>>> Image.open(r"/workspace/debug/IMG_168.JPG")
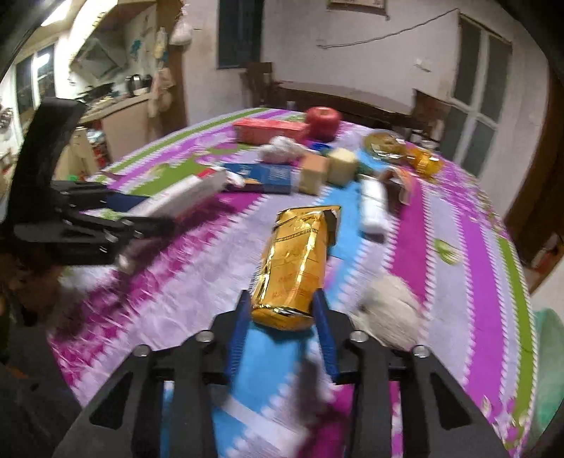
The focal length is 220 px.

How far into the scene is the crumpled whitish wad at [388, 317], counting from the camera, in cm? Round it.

Along the camera's viewing axis, the crumpled whitish wad at [388, 317] is 11 cm out.

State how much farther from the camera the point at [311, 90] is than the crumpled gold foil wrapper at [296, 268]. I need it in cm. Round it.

From the camera, the point at [311, 90] is more distant than the crumpled gold foil wrapper at [296, 268] by 97 cm.

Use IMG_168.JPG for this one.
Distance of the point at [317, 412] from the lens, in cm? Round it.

The point at [317, 412] appears at a camera distance of 10 cm.

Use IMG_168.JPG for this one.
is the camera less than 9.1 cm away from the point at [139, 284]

No

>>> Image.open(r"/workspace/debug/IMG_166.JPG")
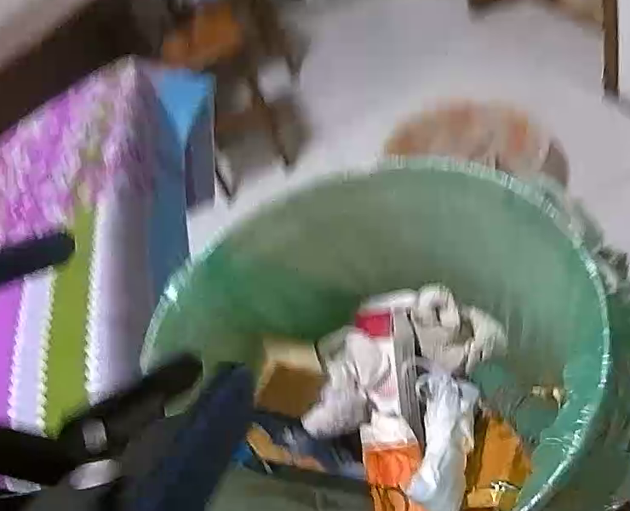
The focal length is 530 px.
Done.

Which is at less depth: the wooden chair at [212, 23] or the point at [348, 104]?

Comparing how far the wooden chair at [212, 23] and the point at [348, 104] are from the camera, the nearer is the wooden chair at [212, 23].

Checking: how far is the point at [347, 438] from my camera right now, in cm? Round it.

The point at [347, 438] sits 34 cm from the camera.

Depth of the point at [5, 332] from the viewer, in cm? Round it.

From the look of it, the point at [5, 332] is 33 cm from the camera.

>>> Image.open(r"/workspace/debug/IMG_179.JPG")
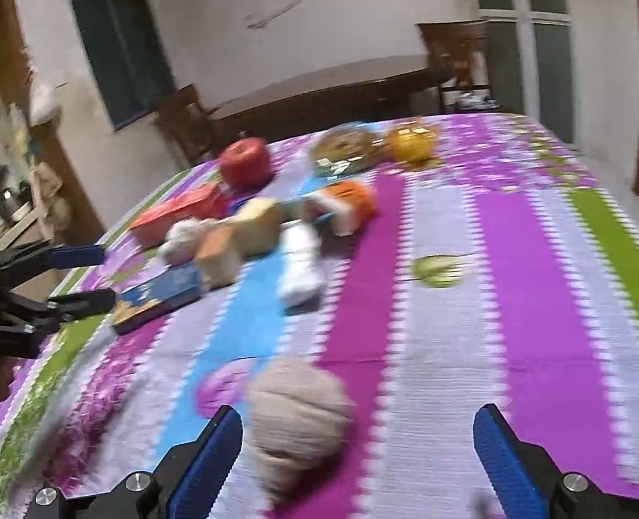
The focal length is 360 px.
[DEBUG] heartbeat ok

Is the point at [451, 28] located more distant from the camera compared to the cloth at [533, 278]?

Yes

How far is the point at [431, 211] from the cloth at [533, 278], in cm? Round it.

The point at [431, 211] and the cloth at [533, 278] sit about 12 cm from each other.

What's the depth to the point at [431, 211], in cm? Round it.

From where the picture was taken, the point at [431, 211] is about 31 cm away.

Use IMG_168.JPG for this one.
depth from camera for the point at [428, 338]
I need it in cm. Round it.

The point at [428, 338] is at a depth of 13 cm.

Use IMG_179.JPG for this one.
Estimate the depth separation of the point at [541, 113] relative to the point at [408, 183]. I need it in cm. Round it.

The extra depth of the point at [541, 113] over the point at [408, 183] is 163 cm.

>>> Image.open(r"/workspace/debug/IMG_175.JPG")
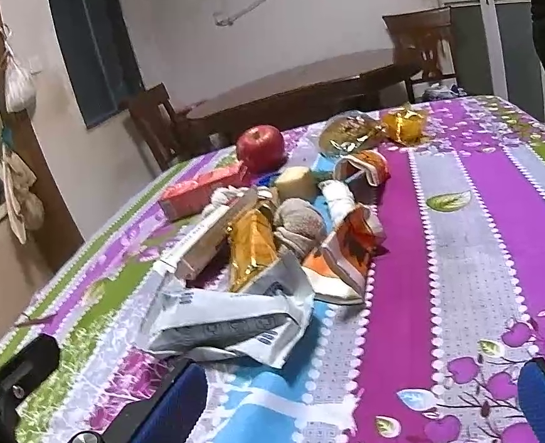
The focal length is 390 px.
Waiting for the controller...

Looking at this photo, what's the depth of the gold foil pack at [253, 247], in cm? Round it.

In this image, the depth of the gold foil pack at [253, 247] is roughly 32 cm.

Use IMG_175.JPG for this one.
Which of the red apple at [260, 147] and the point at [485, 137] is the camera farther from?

Between the red apple at [260, 147] and the point at [485, 137], the more distant from the lens is the red apple at [260, 147].

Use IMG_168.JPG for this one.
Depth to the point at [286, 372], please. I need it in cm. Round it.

The point at [286, 372] appears at a camera distance of 12 cm.

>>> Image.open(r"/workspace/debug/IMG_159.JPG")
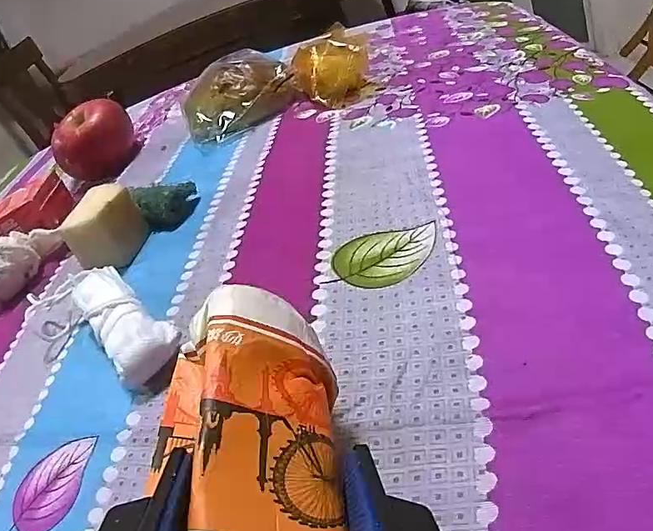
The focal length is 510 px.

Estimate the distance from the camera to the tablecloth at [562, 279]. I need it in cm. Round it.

The camera is separated from the tablecloth at [562, 279] by 18 cm.

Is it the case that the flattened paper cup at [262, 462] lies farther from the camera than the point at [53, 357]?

No

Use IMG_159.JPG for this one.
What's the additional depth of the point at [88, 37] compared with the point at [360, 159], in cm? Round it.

From the viewpoint, the point at [88, 37] is farther than the point at [360, 159] by approximately 186 cm.

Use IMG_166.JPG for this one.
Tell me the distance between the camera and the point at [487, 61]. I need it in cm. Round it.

The distance between the lens and the point at [487, 61] is 167 cm.

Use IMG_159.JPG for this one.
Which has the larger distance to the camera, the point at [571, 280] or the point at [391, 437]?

Of the two, the point at [571, 280] and the point at [391, 437], the farther is the point at [571, 280].

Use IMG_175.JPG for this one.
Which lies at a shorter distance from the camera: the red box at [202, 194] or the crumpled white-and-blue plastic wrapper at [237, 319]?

Comparing how far the red box at [202, 194] and the crumpled white-and-blue plastic wrapper at [237, 319] are from the camera, the nearer is the crumpled white-and-blue plastic wrapper.

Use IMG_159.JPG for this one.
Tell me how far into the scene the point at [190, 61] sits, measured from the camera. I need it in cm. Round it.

Looking through the camera, the point at [190, 61] is about 119 cm away.

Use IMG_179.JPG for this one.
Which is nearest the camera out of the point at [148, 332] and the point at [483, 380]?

Looking at the point at [148, 332] and the point at [483, 380], the camera sits closer to the point at [483, 380].

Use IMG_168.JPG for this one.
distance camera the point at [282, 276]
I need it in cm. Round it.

The z-distance from the camera to the point at [282, 276] is 14 cm.

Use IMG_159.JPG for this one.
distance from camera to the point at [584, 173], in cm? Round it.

The camera is separated from the point at [584, 173] by 22 cm.

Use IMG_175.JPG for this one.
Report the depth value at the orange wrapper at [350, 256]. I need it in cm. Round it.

The picture puts the orange wrapper at [350, 256] at a depth of 28 cm.

